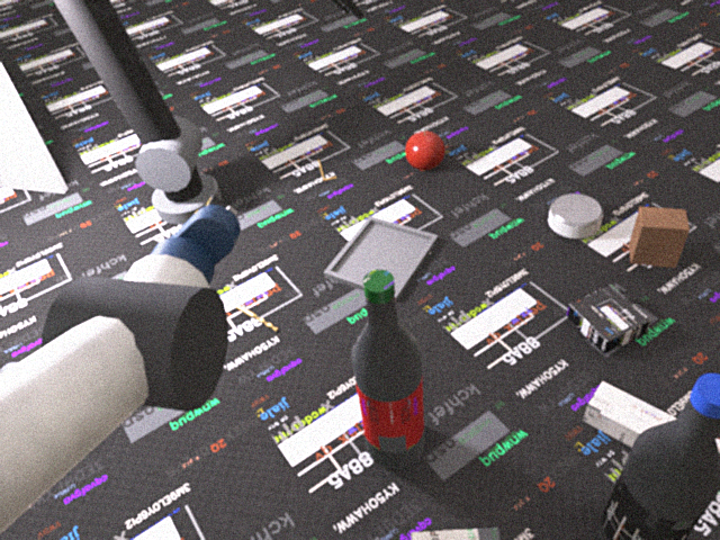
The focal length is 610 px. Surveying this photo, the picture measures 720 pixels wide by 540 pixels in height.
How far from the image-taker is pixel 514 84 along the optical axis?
140.2 centimetres

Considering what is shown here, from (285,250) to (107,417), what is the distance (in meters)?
0.68

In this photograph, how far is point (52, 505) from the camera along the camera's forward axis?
2.552 feet

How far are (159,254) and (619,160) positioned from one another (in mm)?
936

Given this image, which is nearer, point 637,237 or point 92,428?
point 92,428

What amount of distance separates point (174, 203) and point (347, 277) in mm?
382

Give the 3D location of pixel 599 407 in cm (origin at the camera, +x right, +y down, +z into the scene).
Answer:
(29.8, 17.2, 76.4)

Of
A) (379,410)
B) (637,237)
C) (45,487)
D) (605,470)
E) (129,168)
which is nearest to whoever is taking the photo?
(45,487)

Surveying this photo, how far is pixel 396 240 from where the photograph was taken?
1.06m

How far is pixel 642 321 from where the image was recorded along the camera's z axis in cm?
86.1

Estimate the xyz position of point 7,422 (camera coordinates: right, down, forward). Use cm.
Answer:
(-20.1, 8.7, 35.0)

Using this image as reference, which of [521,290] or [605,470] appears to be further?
[521,290]

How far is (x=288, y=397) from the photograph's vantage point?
2.820 feet

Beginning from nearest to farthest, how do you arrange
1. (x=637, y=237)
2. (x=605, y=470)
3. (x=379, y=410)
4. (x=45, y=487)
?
(x=45, y=487), (x=379, y=410), (x=605, y=470), (x=637, y=237)

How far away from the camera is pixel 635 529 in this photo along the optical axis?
0.59 meters

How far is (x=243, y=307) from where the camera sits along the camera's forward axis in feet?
3.22

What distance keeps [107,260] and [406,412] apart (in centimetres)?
67.8

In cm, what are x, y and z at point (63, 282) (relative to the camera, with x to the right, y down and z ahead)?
(-51.7, 2.3, 107.1)

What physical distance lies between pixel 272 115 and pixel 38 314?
66.6 cm

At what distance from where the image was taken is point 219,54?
5.442 ft

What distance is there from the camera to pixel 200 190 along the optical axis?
3.809ft

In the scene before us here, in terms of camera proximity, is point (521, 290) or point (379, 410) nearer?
point (379, 410)

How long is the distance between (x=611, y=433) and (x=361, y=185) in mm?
641
